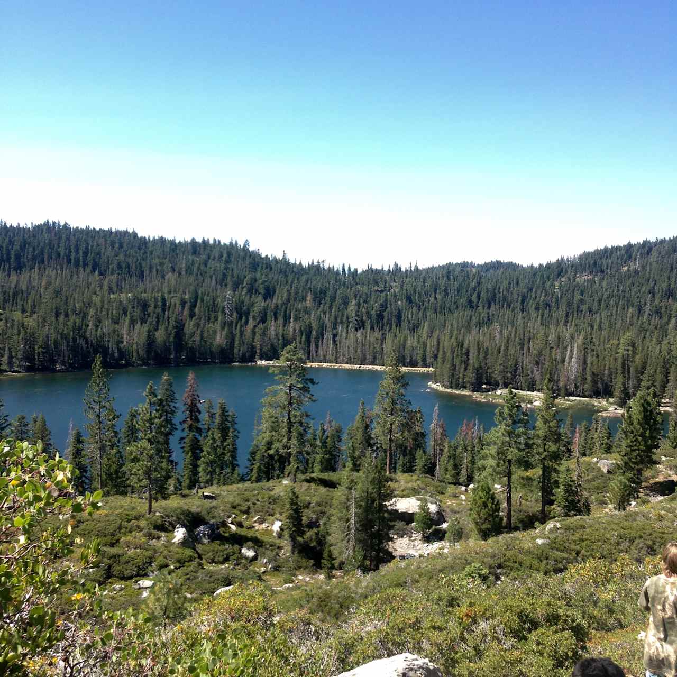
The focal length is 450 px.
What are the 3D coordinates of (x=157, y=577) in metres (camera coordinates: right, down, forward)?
(-8.69, 11.45, 21.64)

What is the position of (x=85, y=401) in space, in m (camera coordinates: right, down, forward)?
(-25.97, 6.49, 46.31)

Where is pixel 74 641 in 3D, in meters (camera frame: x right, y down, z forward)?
(-2.65, 3.05, 4.54)

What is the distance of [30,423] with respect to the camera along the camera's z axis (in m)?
71.1

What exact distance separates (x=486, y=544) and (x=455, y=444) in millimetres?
48445

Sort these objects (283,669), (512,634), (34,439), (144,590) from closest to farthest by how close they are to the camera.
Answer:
(283,669) → (512,634) → (144,590) → (34,439)

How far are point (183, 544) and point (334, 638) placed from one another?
1950 cm

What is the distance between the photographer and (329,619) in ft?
49.2

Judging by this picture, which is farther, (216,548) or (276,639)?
(216,548)

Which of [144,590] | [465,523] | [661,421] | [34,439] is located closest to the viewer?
[144,590]

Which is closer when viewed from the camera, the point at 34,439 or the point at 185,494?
the point at 185,494

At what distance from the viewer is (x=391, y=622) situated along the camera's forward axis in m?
11.2

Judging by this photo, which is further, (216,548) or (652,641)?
(216,548)

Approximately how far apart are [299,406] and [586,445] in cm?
5347

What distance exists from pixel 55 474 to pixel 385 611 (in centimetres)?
1094

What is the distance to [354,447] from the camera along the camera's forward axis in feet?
217

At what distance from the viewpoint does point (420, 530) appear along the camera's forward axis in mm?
32844

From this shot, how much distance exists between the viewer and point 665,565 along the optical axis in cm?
621

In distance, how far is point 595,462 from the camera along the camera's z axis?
46.7 m

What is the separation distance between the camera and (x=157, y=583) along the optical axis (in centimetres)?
1451

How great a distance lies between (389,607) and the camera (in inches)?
497

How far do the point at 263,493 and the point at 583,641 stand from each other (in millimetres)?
30118

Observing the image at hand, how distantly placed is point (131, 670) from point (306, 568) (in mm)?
25534
